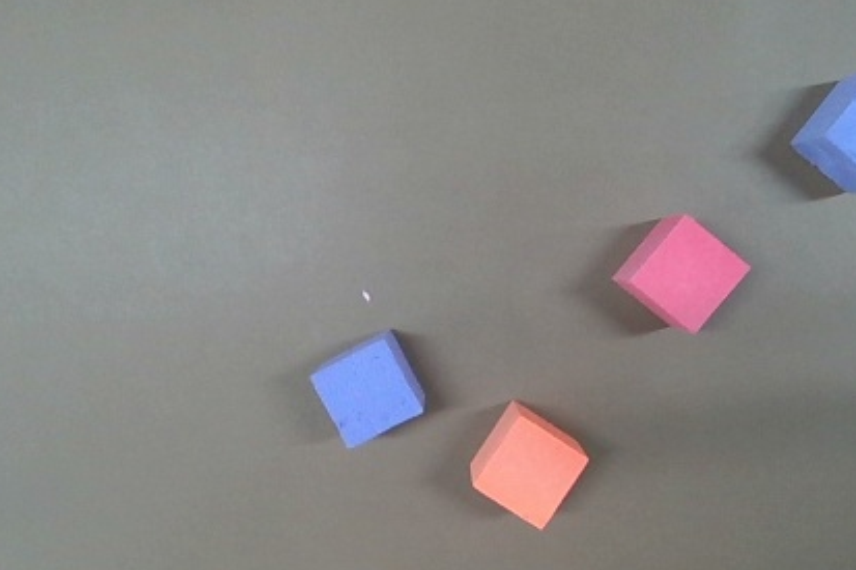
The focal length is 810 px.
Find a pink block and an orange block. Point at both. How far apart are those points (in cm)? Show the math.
Pink block: pixel (680, 272), depth ≈ 55.2 cm
Orange block: pixel (529, 463), depth ≈ 57.3 cm
Difference in the image plane ≈ 16.8 cm
Depth difference = 57.3 − 55.2 = 2.1 cm
Distance = √(difference in the image plane² + depth difference²) = √(16.8² + 2.1²) = 16.9 cm
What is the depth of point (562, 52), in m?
0.59
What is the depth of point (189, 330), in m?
0.63
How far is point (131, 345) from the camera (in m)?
0.63
